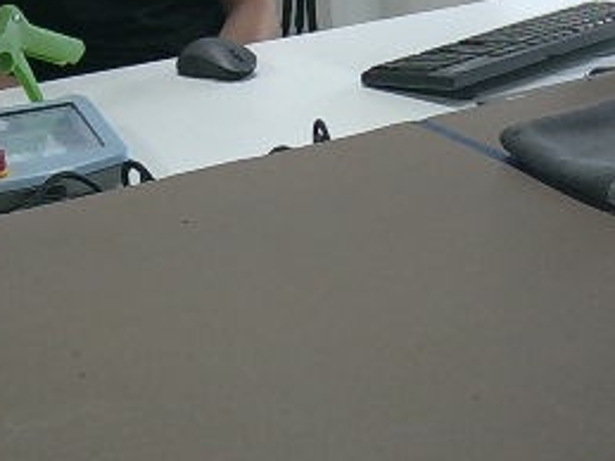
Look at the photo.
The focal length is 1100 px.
* **point (110, 255) depth estimate:** 597 mm
* **point (131, 115) depth estimate:** 1225 mm
* **point (364, 302) depth estimate:** 531 mm
* **point (414, 65) depth estimate:** 1256 mm
* **point (74, 269) depth estimate:** 582 mm
* **point (108, 36) depth estimate:** 1682 mm
* **viewer distance to point (13, 203):** 957 mm
